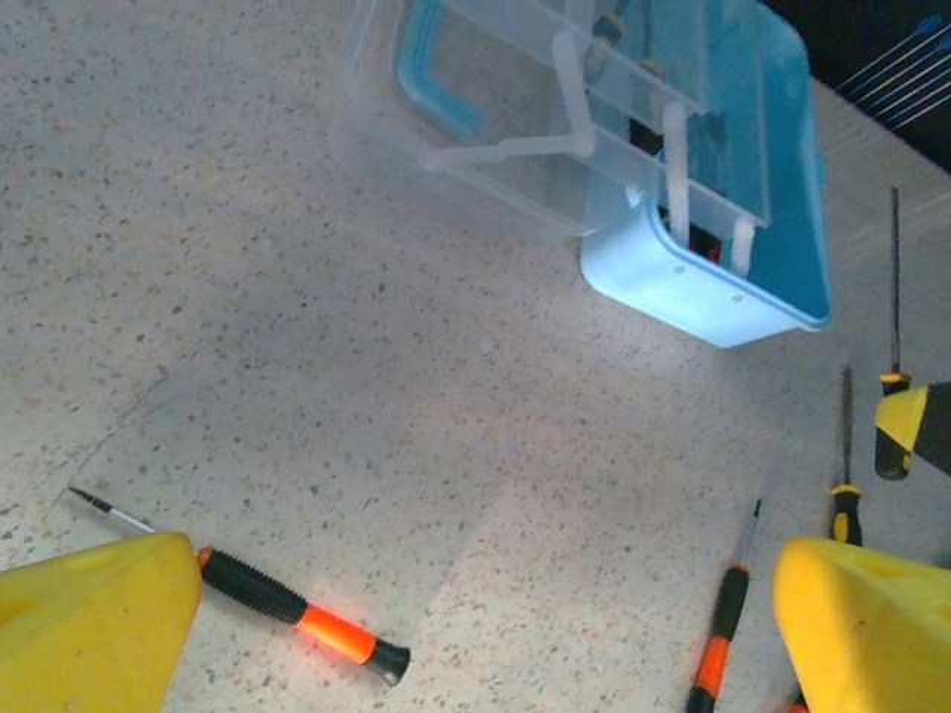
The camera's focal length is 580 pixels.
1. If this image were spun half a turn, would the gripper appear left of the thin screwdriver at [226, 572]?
yes
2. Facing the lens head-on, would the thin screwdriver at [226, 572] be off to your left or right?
right
